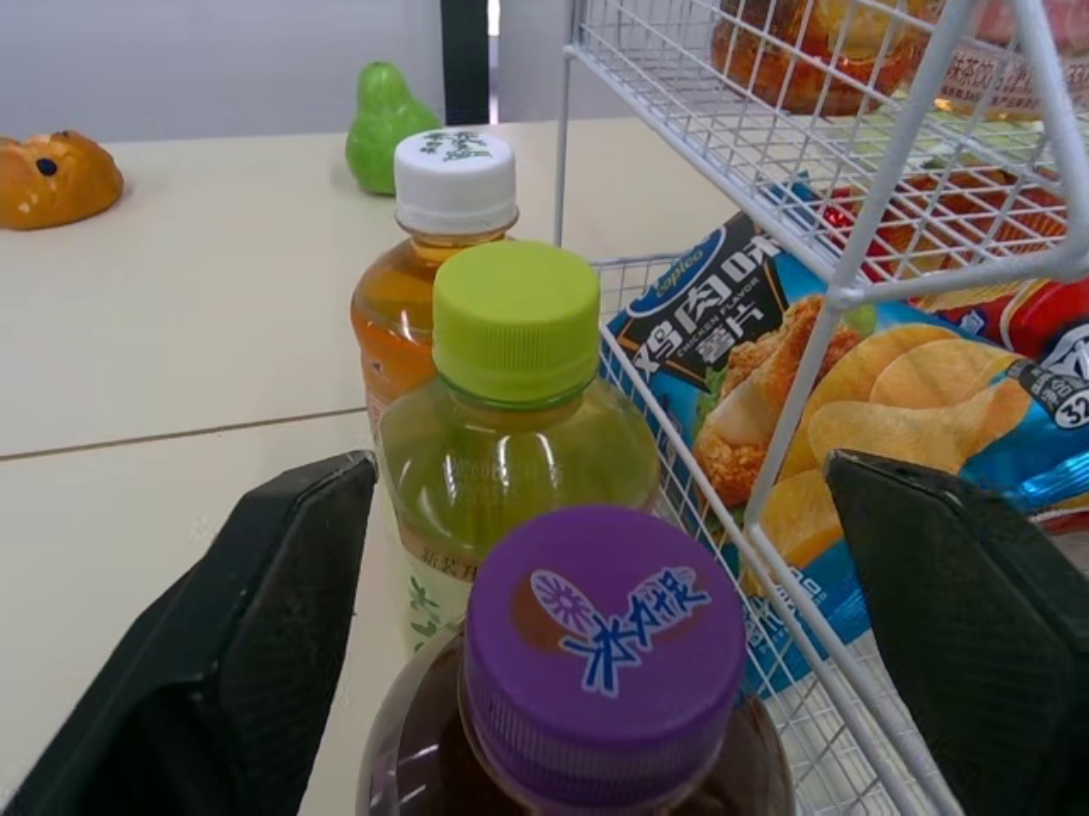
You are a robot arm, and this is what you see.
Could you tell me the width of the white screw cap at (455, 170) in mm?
29 millimetres

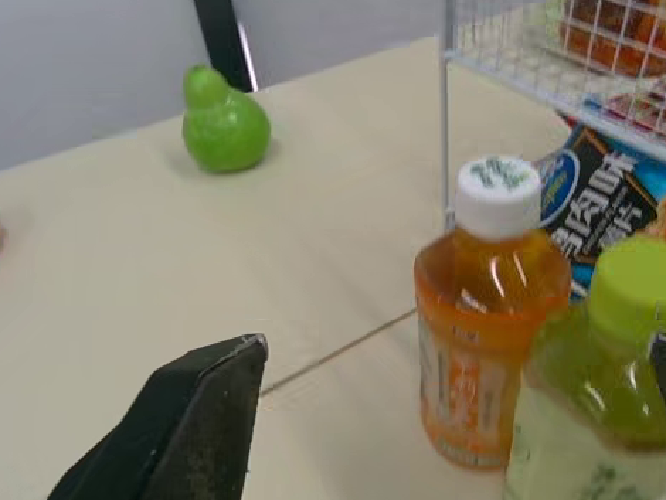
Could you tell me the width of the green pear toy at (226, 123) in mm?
70 millimetres

